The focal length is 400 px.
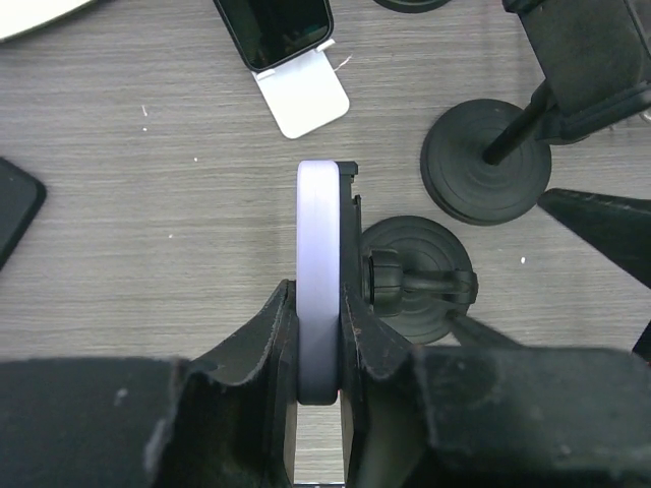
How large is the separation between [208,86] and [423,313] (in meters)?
0.278

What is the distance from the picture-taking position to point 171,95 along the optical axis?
1.193ft

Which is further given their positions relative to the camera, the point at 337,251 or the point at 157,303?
the point at 157,303

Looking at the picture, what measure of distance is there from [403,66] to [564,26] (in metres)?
0.209

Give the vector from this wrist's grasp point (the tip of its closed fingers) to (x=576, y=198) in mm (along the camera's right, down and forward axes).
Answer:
(120, -40, 36)

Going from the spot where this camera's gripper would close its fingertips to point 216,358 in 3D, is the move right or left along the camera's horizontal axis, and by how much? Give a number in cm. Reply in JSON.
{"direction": "left", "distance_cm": 1.8}

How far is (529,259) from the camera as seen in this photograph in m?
0.349

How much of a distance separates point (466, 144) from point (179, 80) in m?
0.264

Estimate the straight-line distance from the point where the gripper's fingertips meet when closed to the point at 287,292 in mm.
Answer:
21

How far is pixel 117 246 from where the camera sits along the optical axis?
1.166 feet

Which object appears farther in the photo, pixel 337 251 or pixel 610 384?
pixel 337 251

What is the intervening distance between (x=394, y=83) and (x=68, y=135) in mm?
302

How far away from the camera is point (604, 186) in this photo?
0.352 metres

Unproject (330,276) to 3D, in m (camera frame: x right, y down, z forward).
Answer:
(0.001, 0.009, 0.114)

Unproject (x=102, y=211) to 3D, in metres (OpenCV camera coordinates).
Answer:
(-0.202, -0.031, 0.358)

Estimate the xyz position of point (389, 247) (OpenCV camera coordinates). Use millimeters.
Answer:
(52, 1, 335)

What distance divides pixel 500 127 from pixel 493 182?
4.7 cm

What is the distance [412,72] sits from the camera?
0.362 meters

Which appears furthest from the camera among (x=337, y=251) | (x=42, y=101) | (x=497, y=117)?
(x=42, y=101)

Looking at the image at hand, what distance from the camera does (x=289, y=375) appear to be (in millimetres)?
84

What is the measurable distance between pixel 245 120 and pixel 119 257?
167 mm

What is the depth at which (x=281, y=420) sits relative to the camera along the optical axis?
0.069m

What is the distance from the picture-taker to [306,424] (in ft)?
1.126

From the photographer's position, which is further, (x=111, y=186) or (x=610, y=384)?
(x=111, y=186)

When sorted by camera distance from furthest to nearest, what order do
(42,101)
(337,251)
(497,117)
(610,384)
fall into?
1. (42,101)
2. (497,117)
3. (337,251)
4. (610,384)

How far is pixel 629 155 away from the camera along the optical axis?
0.354 metres

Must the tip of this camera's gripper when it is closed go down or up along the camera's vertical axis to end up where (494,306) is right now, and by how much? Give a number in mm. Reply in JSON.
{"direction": "down", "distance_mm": 34}
